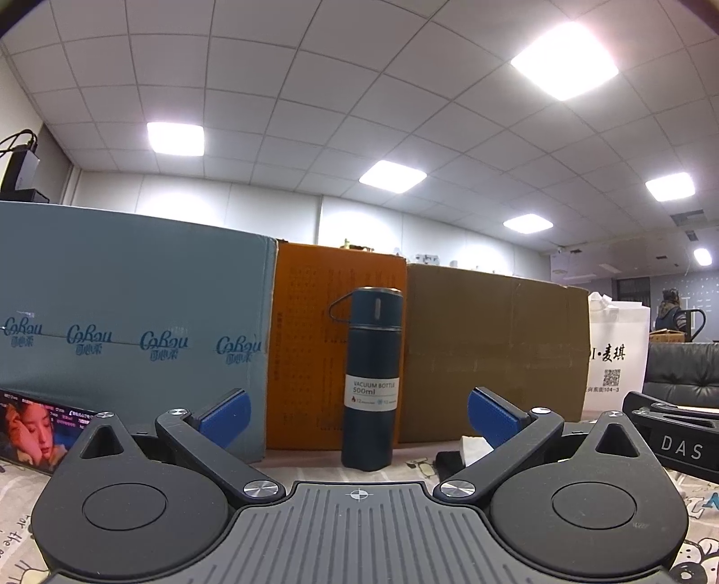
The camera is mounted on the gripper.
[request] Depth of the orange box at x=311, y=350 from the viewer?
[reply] Approx. 17.5 in.
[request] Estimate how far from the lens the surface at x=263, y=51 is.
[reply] Approx. 66.7 in.
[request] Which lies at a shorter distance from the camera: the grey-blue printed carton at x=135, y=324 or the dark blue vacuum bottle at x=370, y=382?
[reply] The grey-blue printed carton.
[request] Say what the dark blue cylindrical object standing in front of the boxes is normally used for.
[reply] Keeping drinks hot or cold
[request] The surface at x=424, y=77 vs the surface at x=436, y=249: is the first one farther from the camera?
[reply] No.
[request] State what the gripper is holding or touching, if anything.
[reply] The gripper is open and isn't holding anything.
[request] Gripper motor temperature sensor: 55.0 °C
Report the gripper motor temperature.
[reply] 55.0 °C
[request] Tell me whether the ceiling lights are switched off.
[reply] No, the ceiling lights are on.
